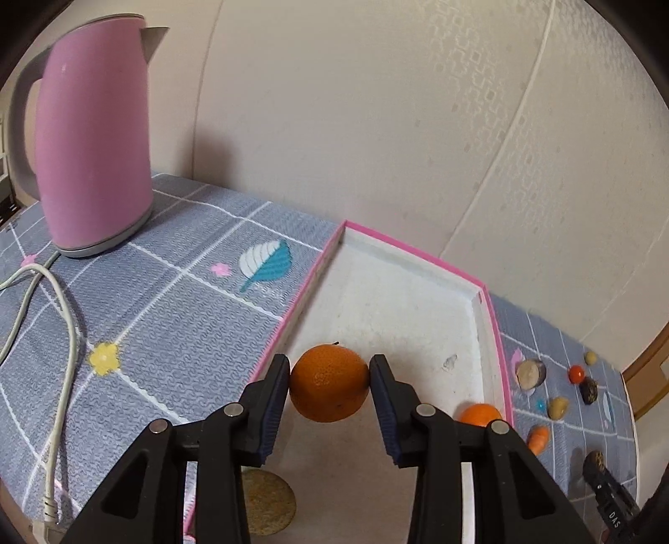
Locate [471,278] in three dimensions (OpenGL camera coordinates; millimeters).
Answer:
(167, 16, -270)

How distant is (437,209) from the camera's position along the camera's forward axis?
0.286 metres

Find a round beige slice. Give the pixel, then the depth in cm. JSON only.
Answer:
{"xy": [267, 506], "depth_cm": 8.4}

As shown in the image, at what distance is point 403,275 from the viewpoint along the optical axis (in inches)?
10.91

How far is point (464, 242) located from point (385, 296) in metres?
0.151

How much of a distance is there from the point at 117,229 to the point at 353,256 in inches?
9.93

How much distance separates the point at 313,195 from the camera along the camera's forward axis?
31.5 cm

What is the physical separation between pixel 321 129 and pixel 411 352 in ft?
0.848

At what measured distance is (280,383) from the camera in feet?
0.303

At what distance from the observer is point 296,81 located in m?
0.222

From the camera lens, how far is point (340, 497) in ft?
0.374

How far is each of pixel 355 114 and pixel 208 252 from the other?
8.51 inches

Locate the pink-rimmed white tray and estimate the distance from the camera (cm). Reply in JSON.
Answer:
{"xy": [411, 252], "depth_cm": 27.3}

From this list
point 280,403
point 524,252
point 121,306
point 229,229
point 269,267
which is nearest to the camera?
point 280,403

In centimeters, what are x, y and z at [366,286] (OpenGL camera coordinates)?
(3.6, 0.5, -24.8)

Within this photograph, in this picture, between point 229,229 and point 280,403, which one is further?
point 229,229

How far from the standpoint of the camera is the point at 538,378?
18.8 cm

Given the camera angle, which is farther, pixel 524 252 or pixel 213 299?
pixel 524 252

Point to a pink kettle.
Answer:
(89, 147)

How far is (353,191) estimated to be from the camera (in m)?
0.300
